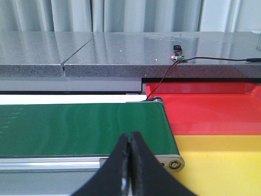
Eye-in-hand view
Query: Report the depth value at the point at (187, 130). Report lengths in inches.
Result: The depth is 17.1 inches.
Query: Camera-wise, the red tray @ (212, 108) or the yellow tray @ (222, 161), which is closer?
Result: I'd say the yellow tray.
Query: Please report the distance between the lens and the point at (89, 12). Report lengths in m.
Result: Its depth is about 1.184 meters.
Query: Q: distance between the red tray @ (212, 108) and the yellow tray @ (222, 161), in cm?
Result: 19.9 centimeters
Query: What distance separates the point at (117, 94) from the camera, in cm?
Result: Depth: 61.9 centimeters.
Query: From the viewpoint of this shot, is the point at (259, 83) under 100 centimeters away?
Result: Yes.
